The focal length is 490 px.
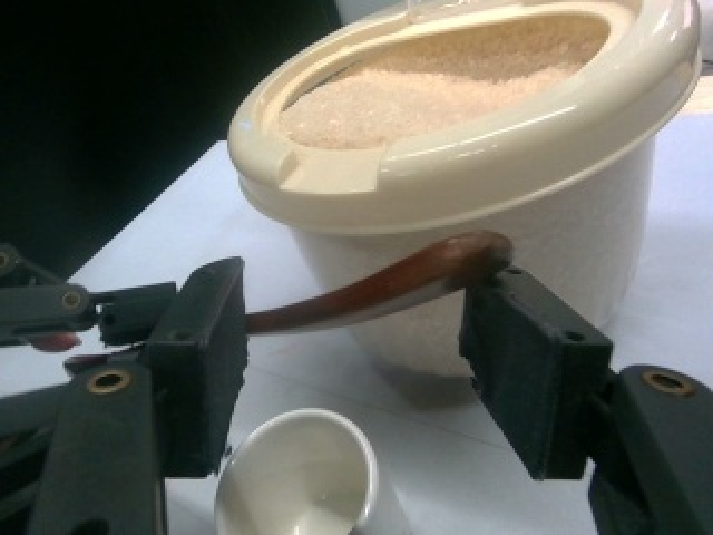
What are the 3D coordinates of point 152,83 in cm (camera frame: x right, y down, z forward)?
(-51.2, -46.2, 116.9)

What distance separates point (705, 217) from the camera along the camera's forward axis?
0.997ft

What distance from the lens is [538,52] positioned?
0.247m

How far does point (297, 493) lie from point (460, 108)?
188 mm

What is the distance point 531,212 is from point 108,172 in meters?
1.137

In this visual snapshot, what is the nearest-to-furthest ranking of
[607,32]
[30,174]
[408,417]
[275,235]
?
[607,32] < [408,417] < [275,235] < [30,174]

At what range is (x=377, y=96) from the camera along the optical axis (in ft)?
0.785

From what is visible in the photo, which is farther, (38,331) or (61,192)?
(61,192)

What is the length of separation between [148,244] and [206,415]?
1.506 feet

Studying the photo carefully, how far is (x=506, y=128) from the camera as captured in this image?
15.3cm

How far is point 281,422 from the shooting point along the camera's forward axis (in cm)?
19.5

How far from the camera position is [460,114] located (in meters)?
0.213

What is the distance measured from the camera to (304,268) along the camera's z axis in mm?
384

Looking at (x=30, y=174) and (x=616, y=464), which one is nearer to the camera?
(x=616, y=464)

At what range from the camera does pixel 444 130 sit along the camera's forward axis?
0.160 metres

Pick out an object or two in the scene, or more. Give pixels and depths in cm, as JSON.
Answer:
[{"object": "spoon", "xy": [375, 293], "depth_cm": 8.9}, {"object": "small white cup", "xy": [301, 478], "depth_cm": 21.3}, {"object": "cream container", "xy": [473, 168], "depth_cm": 15.2}]

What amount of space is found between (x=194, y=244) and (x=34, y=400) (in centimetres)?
37.0

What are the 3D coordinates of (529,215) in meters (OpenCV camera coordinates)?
(0.060, -0.018, 0.175)
